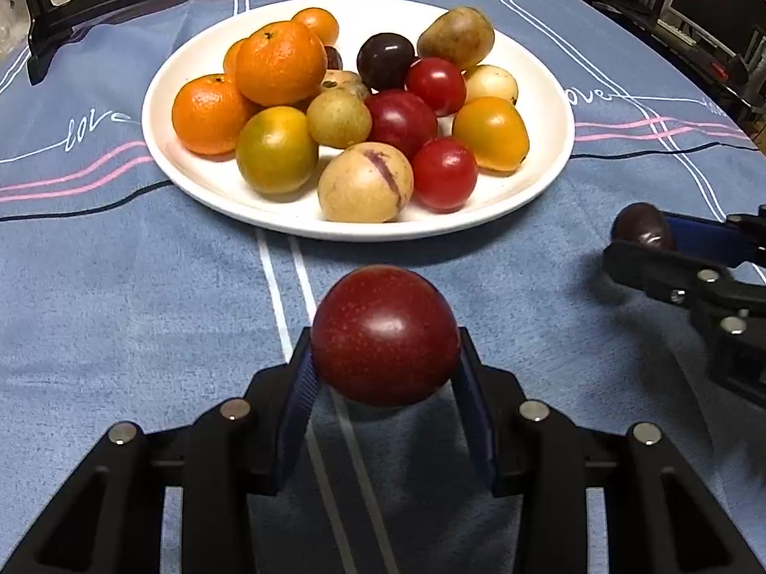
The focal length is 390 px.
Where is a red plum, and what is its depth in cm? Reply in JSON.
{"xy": [387, 336], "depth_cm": 9.5}
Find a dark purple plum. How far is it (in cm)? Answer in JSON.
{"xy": [641, 225], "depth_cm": 13.1}
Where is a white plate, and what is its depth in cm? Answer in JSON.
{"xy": [542, 152], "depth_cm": 19.4}
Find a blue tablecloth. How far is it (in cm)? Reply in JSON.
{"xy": [67, 311], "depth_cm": 13.3}
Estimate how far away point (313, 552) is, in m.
0.10
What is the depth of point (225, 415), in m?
0.07
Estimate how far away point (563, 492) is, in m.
0.05
